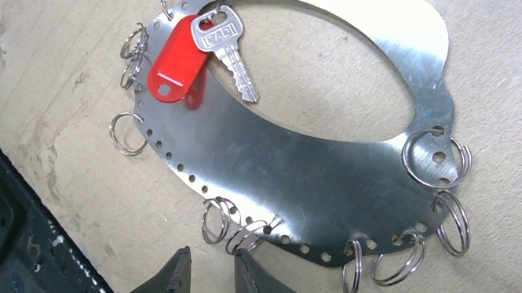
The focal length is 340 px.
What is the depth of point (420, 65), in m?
0.13
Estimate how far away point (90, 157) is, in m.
0.22
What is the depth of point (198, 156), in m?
0.18
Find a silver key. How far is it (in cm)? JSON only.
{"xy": [217, 39], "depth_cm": 16.9}
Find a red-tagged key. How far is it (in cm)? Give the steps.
Pixel: (180, 62)
Endpoints: (162, 49), (199, 70)
Size in pixels = √((199 - 162)² + (70 - 49)²) = 43 px
Physical size ≈ 2.1 cm
Distance = focal length × physical size / size in pixels = 340 × 2.1 / 43 = 16.6 cm
